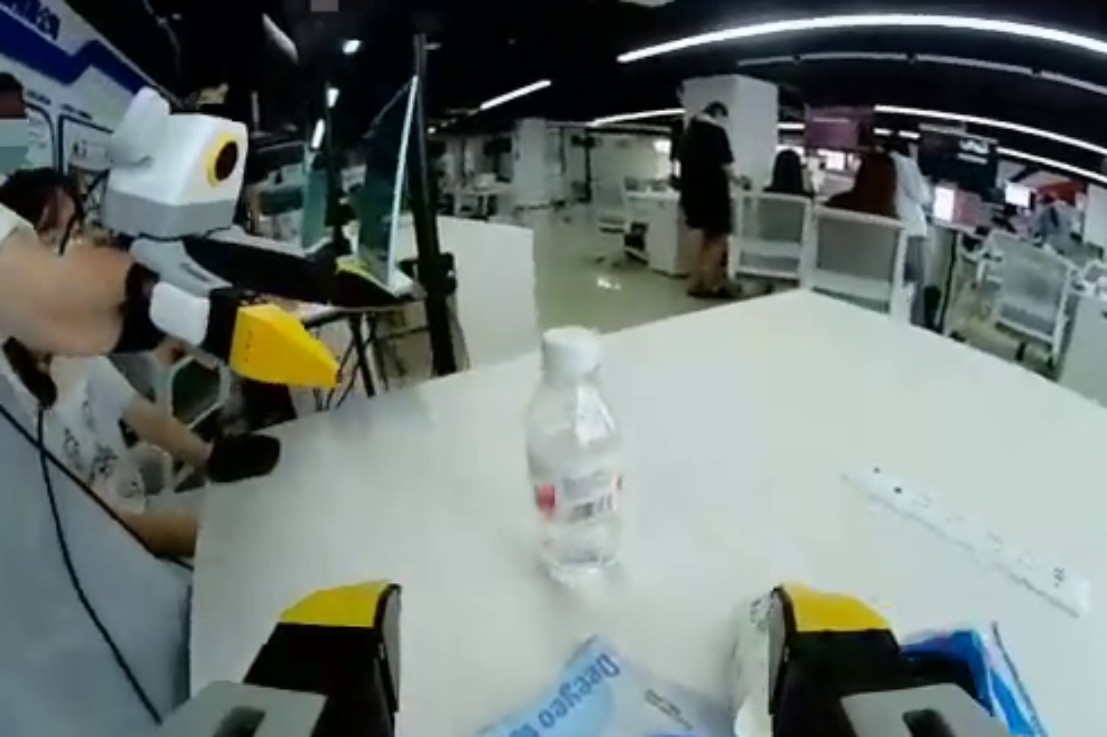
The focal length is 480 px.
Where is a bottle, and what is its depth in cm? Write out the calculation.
Pixel: (573, 458)
Edges: (528, 455), (618, 448)
Size in the image = √((618 - 528)² + (455 - 448)²) = 90 px
Actual size ≈ 5.3 cm
Distance from the camera = focal length · actual size / size in the image = 480 · 5.3 / 90 = 28.3 cm
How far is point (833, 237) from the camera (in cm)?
177.5
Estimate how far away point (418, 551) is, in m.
0.345
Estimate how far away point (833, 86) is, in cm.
413.7
